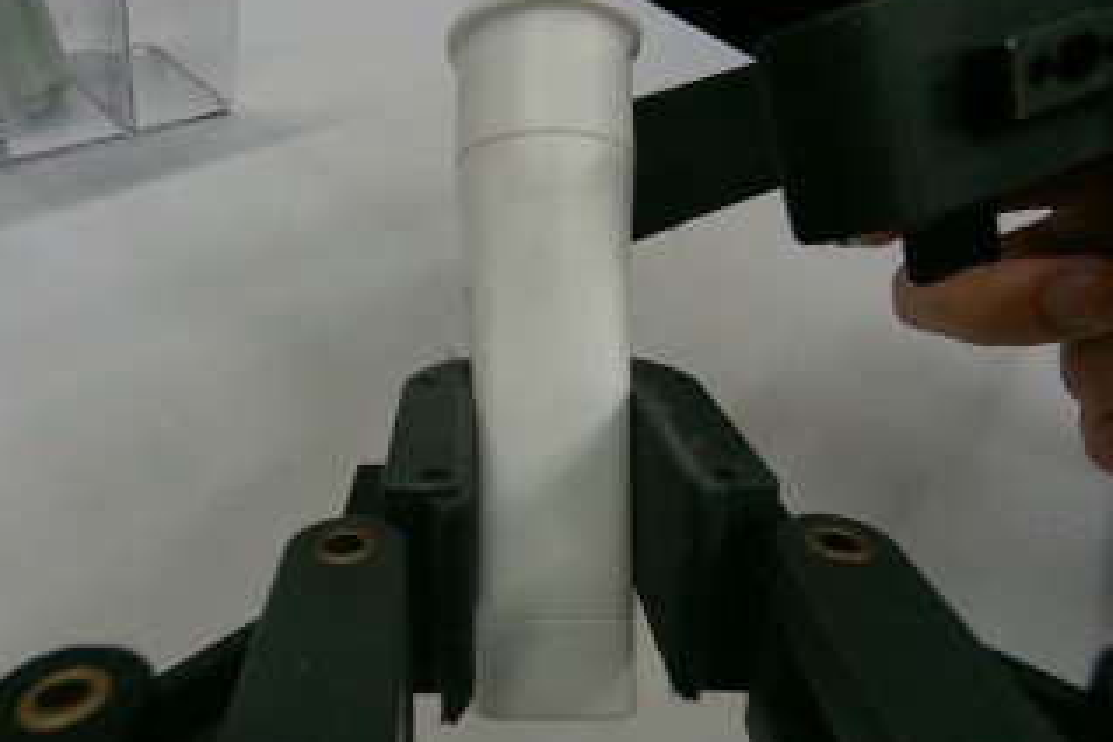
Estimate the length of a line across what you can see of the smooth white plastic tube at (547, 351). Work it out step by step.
Actual span: about 1.8 cm
Edge pixels: (470, 351), (628, 351)
Span in the image = 628 - 470 = 158 px
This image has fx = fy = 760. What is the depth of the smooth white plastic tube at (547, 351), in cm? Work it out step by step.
Depth = focal length * actual span / span in the image = 760 * 1.8 / 158 = 8.7 cm
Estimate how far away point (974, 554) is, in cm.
21.7
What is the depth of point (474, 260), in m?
0.086
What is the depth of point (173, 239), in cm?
22.7
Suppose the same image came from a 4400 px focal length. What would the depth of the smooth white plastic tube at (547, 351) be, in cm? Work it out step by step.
Depth = focal length * actual span / span in the image = 4400 * 1.8 / 158 = 50.1 cm
